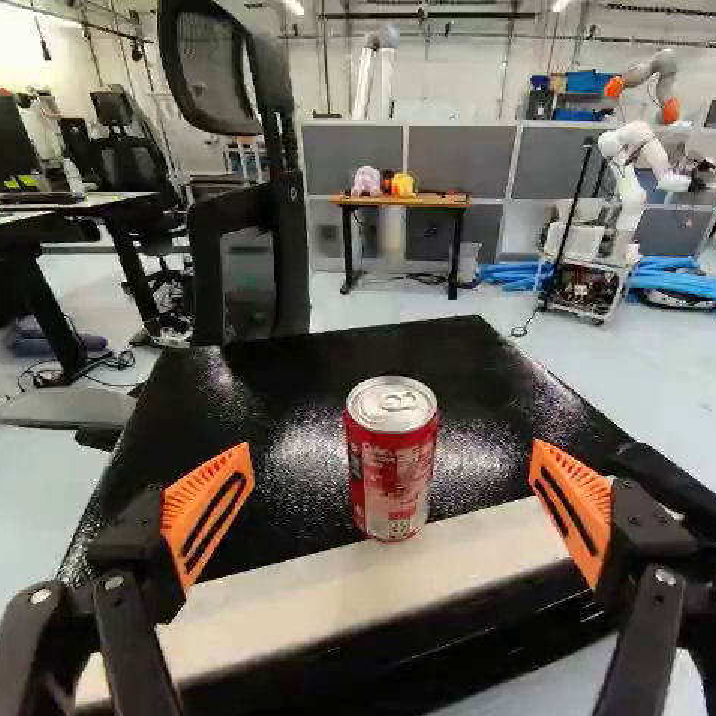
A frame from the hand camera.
the red drink can aperture needed: 0.052 metres
the red drink can max extent: 0.113 metres
line length the fridge to the red drink can: 0.248 metres
camera range to the fridge: 0.434 metres
